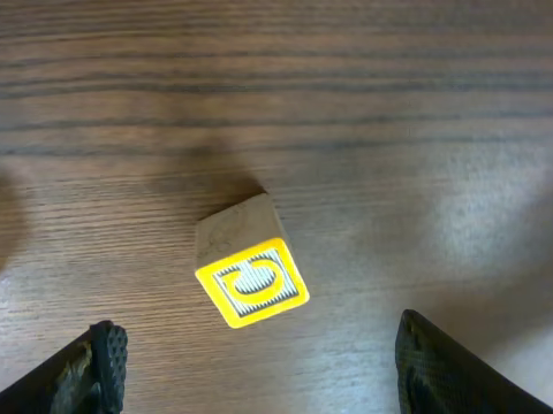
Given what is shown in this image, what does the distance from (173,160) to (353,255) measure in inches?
3.31

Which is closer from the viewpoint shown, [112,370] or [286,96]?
[112,370]

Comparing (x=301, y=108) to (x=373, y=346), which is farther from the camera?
(x=373, y=346)

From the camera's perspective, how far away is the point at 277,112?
12.7 centimetres

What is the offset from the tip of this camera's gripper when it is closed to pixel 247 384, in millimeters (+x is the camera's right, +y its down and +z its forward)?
(-7, 58, 96)

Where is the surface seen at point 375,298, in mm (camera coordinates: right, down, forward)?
(45, 42, 175)

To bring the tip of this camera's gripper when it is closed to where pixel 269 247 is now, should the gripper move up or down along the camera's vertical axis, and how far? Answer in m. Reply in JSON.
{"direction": "up", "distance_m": 0.021}

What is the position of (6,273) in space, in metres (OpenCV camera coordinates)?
(-0.106, 0.026, 0.138)

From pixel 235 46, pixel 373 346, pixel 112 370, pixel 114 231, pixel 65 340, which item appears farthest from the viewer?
pixel 373 346

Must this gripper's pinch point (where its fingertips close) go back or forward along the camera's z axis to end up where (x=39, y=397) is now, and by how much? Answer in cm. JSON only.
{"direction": "back", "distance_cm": 3.2}

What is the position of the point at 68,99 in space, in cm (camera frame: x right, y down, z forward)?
(-6.6, -3.4, 11.3)

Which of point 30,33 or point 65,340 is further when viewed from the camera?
point 65,340

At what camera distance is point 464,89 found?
134mm

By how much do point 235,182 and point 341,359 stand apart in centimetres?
11.4

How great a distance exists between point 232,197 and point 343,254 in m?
0.06

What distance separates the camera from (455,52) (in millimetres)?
128

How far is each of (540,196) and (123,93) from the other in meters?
0.17

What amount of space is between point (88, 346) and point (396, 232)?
4.83 inches

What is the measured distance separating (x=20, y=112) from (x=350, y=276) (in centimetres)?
14.0

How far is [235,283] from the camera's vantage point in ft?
0.39

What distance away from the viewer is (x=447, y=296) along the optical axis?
181 millimetres

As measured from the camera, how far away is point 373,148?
139 mm

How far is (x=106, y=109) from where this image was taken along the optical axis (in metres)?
0.12

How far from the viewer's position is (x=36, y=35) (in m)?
0.10

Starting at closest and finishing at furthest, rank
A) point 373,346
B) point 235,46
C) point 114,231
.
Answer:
point 235,46, point 114,231, point 373,346

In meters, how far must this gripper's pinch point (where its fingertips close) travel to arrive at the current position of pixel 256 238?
0.03

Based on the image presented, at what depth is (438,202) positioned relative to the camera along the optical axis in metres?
0.15
